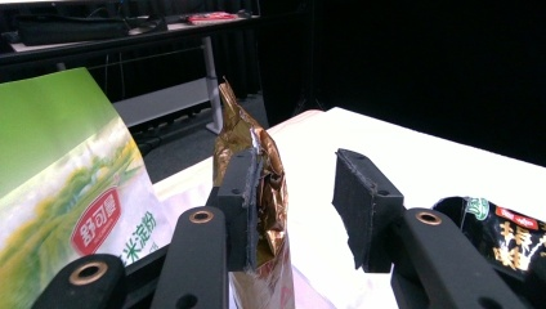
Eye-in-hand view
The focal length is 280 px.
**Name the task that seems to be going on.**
Picking up or handling packaged goods.

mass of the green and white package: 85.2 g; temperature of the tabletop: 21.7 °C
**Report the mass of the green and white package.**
The green and white package has a mass of 85.2 g.

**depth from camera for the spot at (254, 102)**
240.6cm

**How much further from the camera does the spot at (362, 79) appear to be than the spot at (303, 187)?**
106.8cm

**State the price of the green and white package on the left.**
Can't tell from the photo.

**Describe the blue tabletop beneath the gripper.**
The tabletop beneath the gripper is white, not blue.

